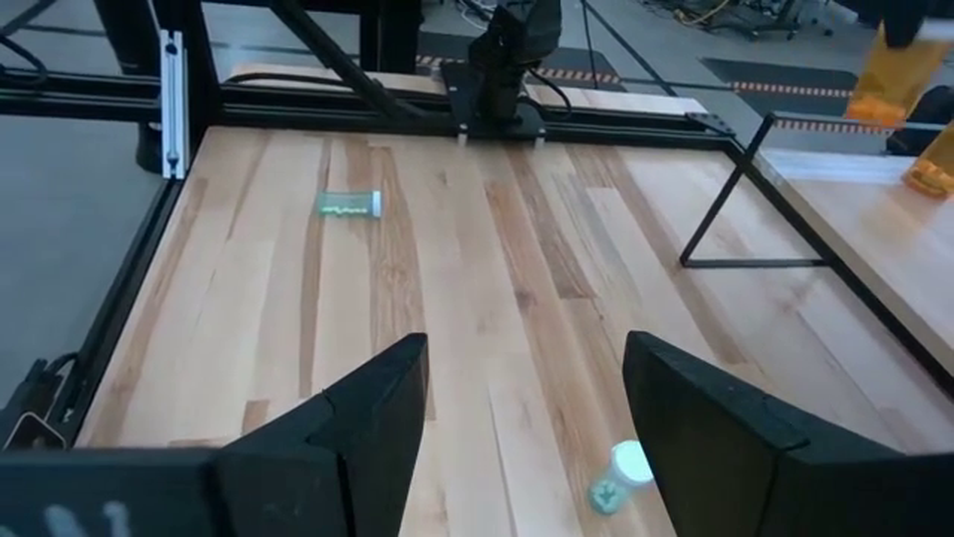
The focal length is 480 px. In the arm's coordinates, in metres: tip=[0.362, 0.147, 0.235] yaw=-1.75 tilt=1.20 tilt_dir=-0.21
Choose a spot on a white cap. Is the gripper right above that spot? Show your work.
White cap: pixel (628, 460)
Spot straight below the gripper: below the image
Gap right in the image ≈ 0.096 m
Gap up in the image ≈ 0.072 m
Image right, in the arm's axes = (cos(yaw), sin(yaw)) = (cos(-1.75), sin(-1.75)) = (-0.178, -0.984)
Image up, in the arm's axes = (-sin(yaw), cos(yaw)) = (0.984, -0.178)
Move = gap right × image right + gap up × image up = 0.096 × (-0.178, -0.984) + 0.072 × (0.984, -0.178) = (0.054, -0.107) m
Target = tip + move = (0.362, 0.147) + (0.054, -0.107) = (0.416, 0.040) m
Distance to move = √(0.054² + (-0.107)²) = 0.120 m
Lined up (within 0.02 m)? 0.120 ≥ 0.02, so no
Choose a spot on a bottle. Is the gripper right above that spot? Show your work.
Bottle: pixel (339, 203)
Spot straight below the gripper: below the image
Gap right in the image ≈ -0.144 m
Gap up in the image ≈ 0.354 m
Image right, in the arm's axes = (cos(yaw), sin(yaw)) = (cos(-1.75), sin(-1.75)) = (-0.178, -0.984)
Image up, in the arm's axes = (-sin(yaw), cos(yaw)) = (0.984, -0.178)
Move = gap right × image right + gap up × image up = -0.144 × (-0.178, -0.984) + 0.354 × (0.984, -0.178) = (0.374, 0.079) m
Target = tip + move = (0.362, 0.147) + (0.374, 0.079) = (0.736, 0.226) m
Distance to move = √(0.374² + 0.079²) = 0.382 m
Lined up (within 0.02 m)? 0.382 ≥ 0.02, so no
